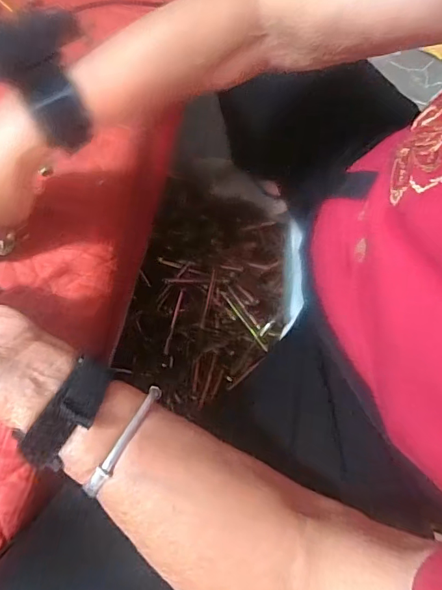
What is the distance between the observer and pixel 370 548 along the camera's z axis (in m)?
0.27

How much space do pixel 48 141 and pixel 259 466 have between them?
0.26 metres

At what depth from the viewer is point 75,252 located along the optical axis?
1.272 feet

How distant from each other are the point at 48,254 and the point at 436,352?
1.020 feet

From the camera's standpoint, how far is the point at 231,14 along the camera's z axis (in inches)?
9.83

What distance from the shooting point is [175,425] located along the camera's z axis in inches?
11.70

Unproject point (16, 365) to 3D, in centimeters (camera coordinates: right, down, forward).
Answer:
(-12.6, 3.6, 26.2)

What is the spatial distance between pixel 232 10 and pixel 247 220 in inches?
22.96

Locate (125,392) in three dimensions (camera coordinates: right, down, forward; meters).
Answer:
(-0.065, 0.054, 0.292)

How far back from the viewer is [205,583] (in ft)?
0.90

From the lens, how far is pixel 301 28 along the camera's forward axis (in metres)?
0.25

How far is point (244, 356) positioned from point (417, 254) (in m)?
0.45

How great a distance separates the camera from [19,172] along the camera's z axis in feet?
0.87

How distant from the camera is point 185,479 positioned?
0.28m

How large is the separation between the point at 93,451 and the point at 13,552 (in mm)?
122

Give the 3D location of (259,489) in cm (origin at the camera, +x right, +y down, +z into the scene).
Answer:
(1.8, 10.5, 29.6)

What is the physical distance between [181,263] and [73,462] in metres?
0.49

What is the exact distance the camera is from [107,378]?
294 mm
